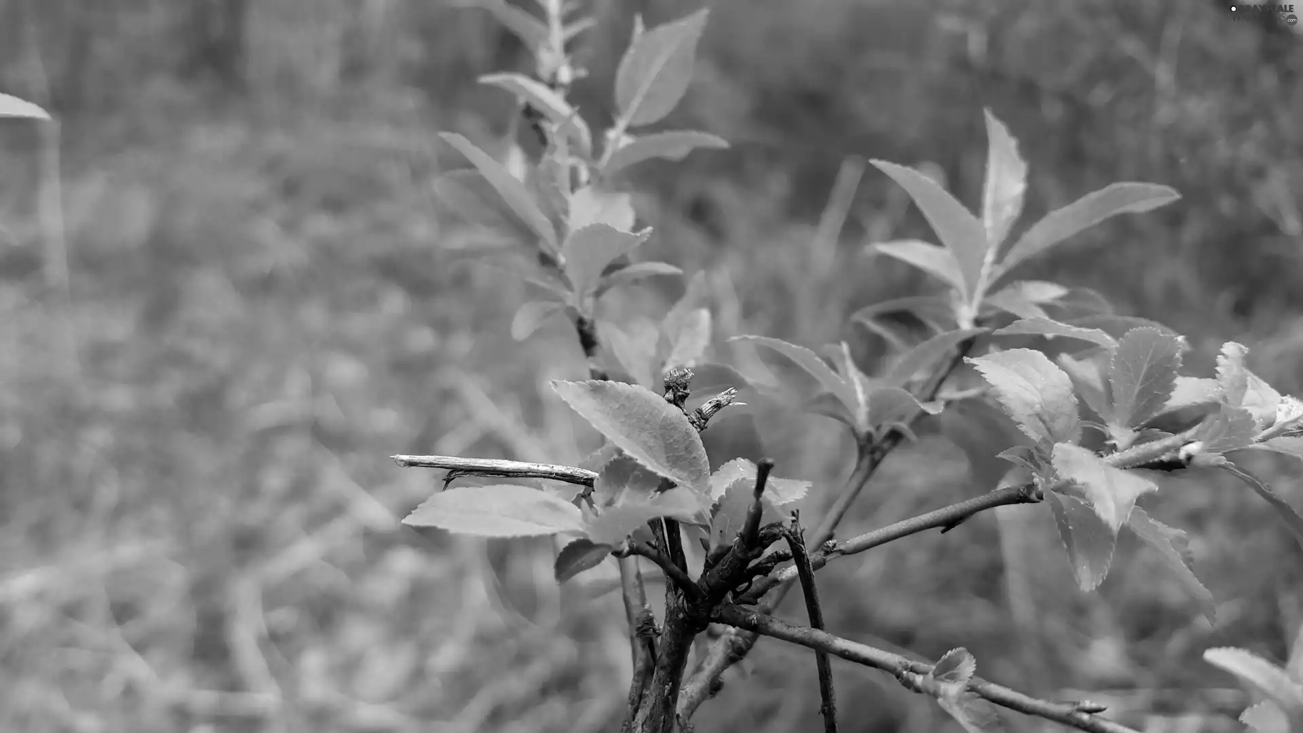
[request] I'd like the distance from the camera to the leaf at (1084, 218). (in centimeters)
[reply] 26 centimeters.
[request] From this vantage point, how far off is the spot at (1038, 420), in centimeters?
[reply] 20 centimeters.
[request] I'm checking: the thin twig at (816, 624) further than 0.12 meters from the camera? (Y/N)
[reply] Y.
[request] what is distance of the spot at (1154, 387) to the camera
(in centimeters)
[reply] 20 centimeters.
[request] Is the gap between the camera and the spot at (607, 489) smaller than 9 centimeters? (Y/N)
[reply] N.
